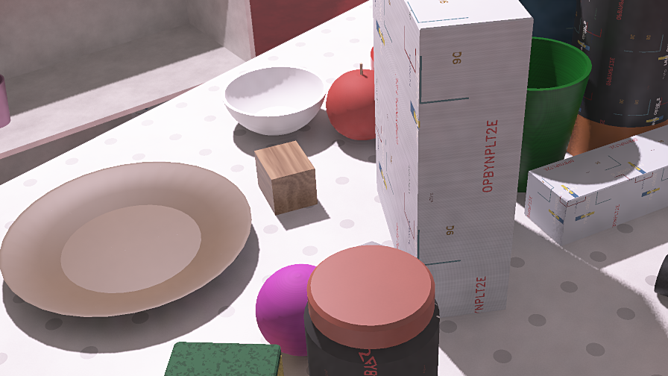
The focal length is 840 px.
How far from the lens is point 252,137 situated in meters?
0.746

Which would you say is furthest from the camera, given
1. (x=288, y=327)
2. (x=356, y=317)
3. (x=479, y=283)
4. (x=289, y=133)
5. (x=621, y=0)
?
(x=289, y=133)

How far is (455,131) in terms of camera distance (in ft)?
1.534

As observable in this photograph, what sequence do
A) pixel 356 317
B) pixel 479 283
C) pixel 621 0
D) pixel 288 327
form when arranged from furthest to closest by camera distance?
pixel 621 0, pixel 479 283, pixel 288 327, pixel 356 317

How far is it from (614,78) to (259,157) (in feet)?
0.915

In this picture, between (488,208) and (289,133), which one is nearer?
(488,208)

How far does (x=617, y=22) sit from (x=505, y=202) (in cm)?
20.0

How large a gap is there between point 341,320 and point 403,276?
42 millimetres

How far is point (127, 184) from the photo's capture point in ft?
2.208

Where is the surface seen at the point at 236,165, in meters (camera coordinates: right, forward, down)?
(-0.083, 0.711, -0.019)

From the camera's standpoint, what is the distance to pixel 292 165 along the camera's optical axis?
2.117 ft

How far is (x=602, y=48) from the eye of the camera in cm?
63.0

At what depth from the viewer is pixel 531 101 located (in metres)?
0.599

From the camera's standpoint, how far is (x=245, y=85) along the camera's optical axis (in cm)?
77.5

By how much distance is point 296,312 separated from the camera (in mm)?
493

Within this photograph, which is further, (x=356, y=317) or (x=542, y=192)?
(x=542, y=192)

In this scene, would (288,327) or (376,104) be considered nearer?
(288,327)

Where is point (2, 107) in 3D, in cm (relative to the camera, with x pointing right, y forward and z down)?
(-61.6, 155.9, -14.9)

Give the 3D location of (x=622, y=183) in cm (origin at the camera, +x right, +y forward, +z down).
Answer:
(20.5, 59.6, -0.3)

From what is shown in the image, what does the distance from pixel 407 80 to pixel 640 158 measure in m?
0.234

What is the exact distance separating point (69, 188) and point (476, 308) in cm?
33.3

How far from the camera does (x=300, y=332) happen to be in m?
0.495

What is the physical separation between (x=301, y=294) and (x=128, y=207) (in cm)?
22.4
